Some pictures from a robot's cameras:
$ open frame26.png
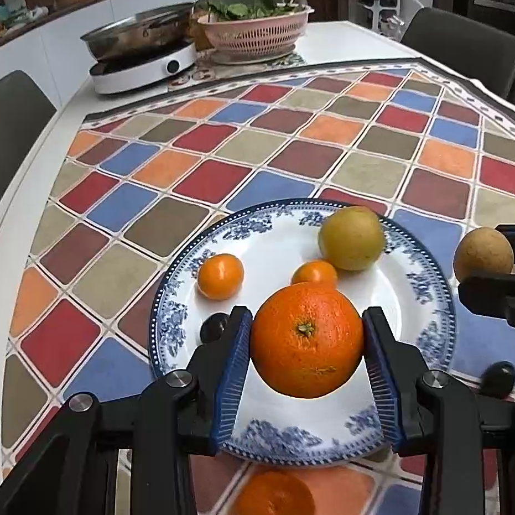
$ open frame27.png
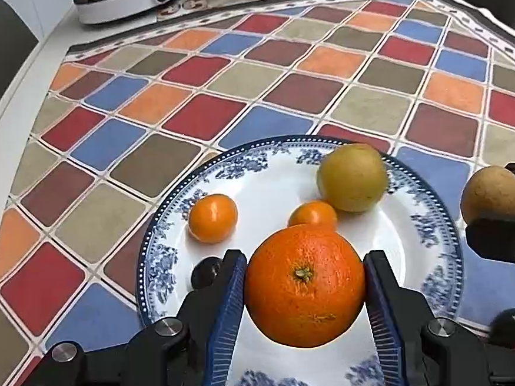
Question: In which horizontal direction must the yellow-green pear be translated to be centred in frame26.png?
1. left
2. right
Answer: 1.

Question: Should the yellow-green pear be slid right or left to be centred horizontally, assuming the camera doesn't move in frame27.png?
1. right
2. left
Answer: 2.

